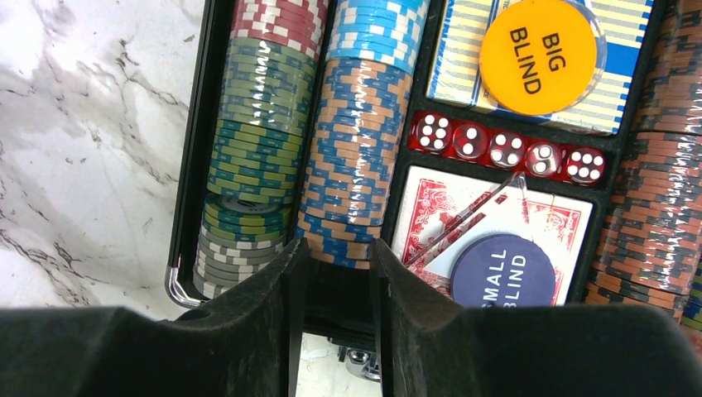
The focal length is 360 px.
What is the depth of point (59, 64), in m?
0.191
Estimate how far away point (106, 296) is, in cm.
20.6
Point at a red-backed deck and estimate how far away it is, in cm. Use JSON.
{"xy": [572, 219], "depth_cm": 17.2}
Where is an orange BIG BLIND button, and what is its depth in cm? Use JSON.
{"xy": [538, 54], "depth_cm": 15.1}
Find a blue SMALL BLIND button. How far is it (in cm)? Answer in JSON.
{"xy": [502, 271], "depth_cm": 16.3}
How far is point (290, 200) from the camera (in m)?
0.163
